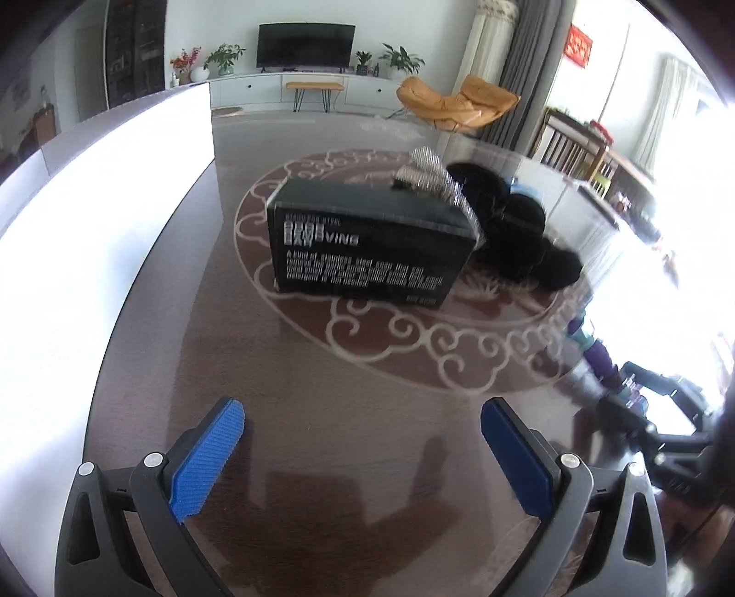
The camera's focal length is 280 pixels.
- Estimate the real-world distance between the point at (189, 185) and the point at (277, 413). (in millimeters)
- 247 mm
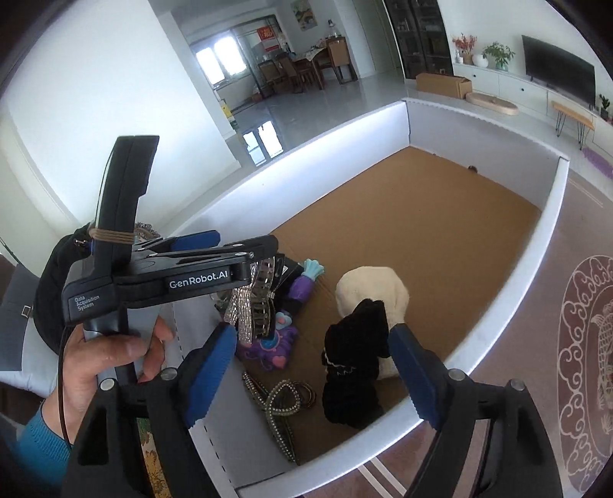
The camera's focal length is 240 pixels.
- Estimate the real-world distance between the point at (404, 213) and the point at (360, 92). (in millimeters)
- 3083 mm
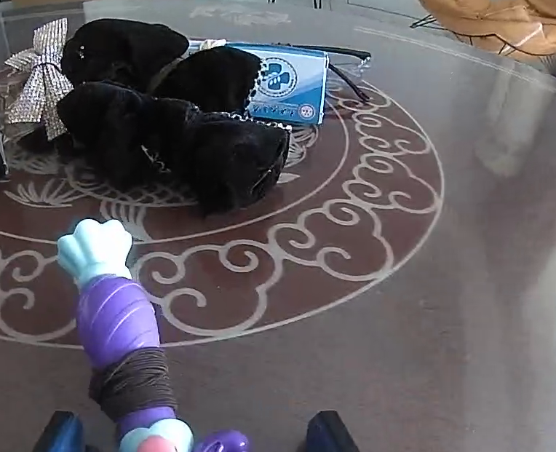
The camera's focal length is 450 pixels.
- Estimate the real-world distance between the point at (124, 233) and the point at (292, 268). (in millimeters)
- 70 mm
